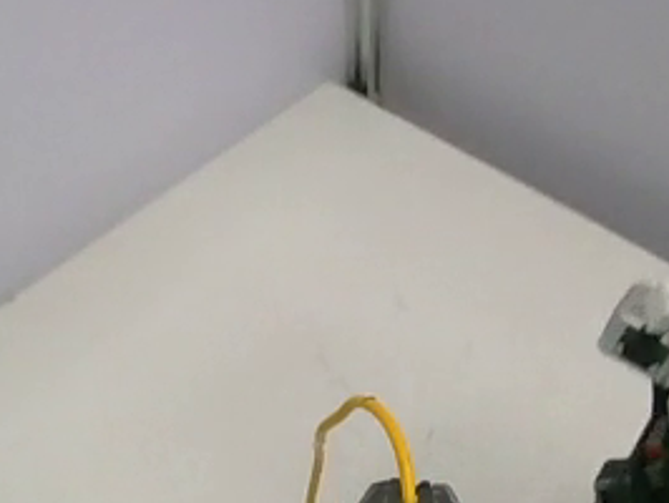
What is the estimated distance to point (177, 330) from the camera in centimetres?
81.5

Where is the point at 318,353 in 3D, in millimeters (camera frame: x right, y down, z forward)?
(-13, 83, 796)

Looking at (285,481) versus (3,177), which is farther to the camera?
(3,177)

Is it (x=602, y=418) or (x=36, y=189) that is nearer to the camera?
(x=602, y=418)

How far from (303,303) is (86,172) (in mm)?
206

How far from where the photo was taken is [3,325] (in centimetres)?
82.1

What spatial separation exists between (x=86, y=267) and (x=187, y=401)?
6.76 inches

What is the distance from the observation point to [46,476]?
0.719 meters

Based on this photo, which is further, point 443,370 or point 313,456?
point 443,370

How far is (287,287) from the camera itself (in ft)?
2.780

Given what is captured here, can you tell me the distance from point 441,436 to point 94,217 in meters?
0.358

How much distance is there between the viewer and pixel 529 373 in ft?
2.549

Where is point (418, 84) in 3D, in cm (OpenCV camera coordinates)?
(8.8, -16.8, 103.6)

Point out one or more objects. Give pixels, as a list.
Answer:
- yellow cable (396,443)

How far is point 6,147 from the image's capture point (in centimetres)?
76.9

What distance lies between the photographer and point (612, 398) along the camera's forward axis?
29.84 inches

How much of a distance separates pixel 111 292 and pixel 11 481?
0.620 ft

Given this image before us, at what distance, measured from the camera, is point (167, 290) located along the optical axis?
2.777 feet
